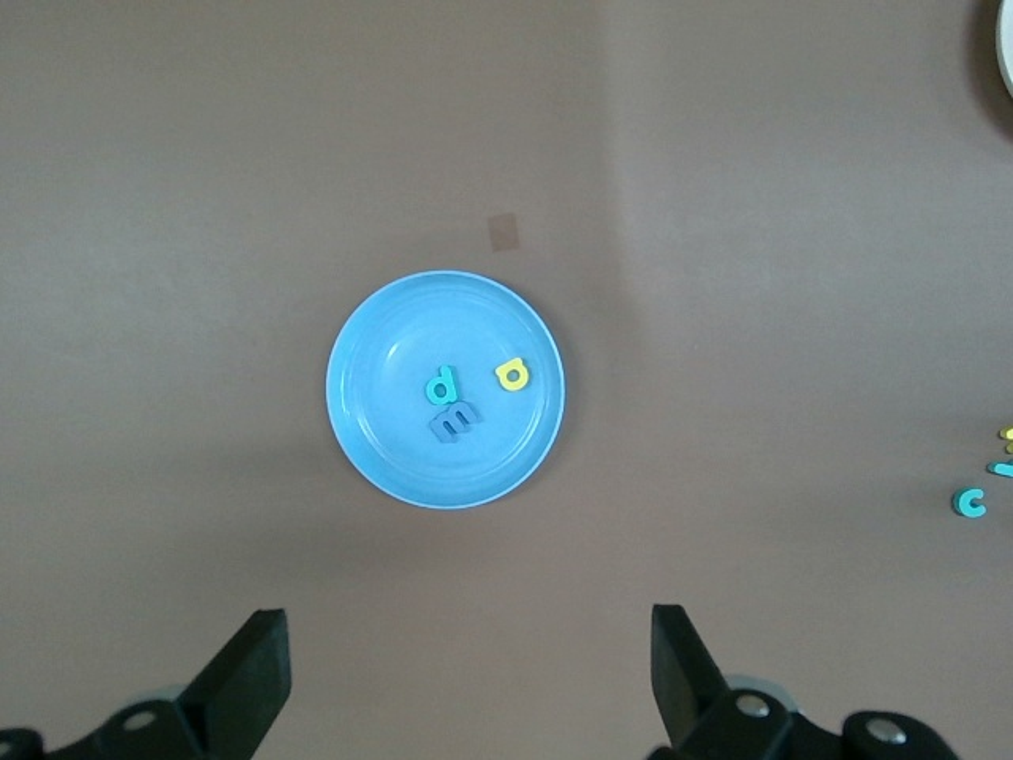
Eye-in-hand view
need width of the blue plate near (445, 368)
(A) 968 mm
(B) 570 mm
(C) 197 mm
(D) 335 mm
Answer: (C) 197 mm
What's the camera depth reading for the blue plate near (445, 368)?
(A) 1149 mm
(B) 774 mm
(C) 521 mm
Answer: (C) 521 mm
